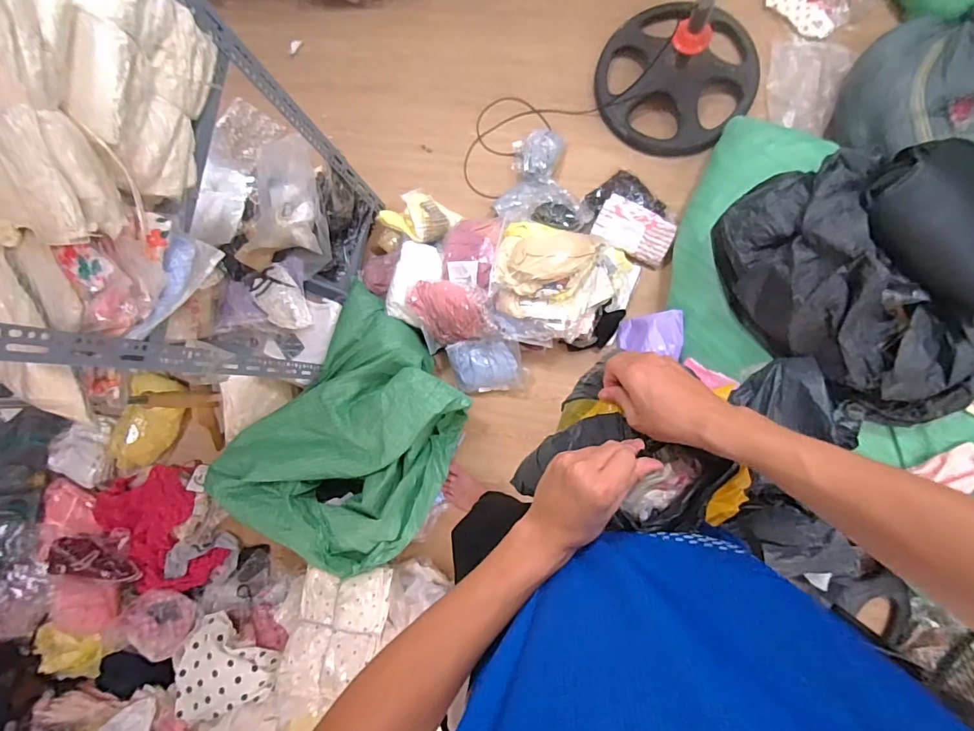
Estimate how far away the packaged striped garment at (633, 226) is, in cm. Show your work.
Edge pixels: (599, 212), (669, 249)
Physical size ~ 23.1 cm
Apparent size = sqrt((669 - 599)**2 + (249 - 212)**2) = 79 px
Focal length ~ 470 px
Depth = focal length * physical size / apparent size = 470 * 23.1 / 79 = 137.4 cm
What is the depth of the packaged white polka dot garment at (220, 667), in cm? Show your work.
Edge pixels: (221, 611), (221, 716)
Physical size ~ 29.2 cm
Apparent size = 716 - 611 = 105 px
Depth = focal length * physical size / apparent size = 470 * 29.2 / 105 = 130.7 cm
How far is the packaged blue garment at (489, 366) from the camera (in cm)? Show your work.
Edge pixels: (450, 366), (521, 366)
Physical size ~ 20.9 cm
Apparent size = 521 - 450 = 71 px
Depth = focal length * physical size / apparent size = 470 * 20.9 / 71 = 138.4 cm
